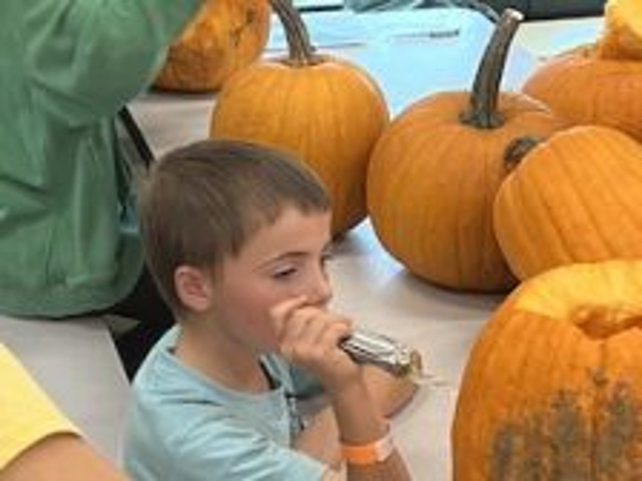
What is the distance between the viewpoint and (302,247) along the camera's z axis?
4.10 feet

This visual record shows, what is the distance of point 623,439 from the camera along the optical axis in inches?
37.2

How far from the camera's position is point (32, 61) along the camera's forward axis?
5.50 feet

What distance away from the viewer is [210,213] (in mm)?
1238

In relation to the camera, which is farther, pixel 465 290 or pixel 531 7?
pixel 531 7

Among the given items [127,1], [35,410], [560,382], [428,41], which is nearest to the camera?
[35,410]

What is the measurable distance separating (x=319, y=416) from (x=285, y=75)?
465 mm

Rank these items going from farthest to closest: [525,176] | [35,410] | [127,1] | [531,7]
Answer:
[531,7], [127,1], [525,176], [35,410]

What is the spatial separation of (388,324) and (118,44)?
1.30 feet

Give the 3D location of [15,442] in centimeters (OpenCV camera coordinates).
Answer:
(-14, 10, 79)

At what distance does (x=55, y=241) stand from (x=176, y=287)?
606 mm

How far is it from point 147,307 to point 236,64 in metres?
0.38

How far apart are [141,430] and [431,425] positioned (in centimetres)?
23

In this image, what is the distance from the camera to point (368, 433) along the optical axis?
46.2 inches

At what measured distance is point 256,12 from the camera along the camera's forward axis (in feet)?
7.21

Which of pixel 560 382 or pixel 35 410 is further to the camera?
pixel 560 382

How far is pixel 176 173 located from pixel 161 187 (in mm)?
18

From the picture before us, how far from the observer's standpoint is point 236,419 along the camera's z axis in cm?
122

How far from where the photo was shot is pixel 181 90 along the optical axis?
2.20m

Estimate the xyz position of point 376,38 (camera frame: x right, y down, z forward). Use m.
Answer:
(0.08, -0.30, 2.46)

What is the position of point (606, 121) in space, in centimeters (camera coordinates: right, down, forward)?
(27, -11, 154)

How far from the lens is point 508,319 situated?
39.5 inches
